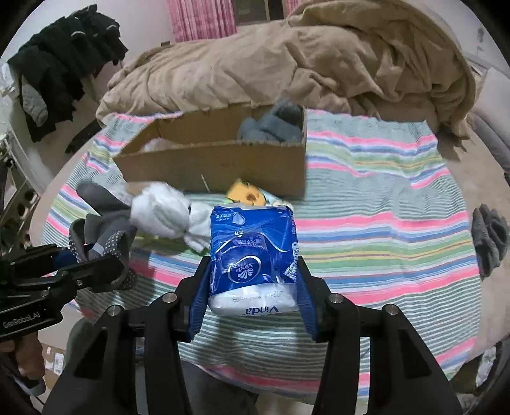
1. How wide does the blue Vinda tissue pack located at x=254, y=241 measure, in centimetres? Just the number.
4.8
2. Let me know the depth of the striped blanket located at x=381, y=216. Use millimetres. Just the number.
180
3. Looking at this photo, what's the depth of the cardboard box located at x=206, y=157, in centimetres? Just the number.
19.0
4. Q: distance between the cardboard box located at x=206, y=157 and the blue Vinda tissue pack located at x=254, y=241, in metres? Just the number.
0.118
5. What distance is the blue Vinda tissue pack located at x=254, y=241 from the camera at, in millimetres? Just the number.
108
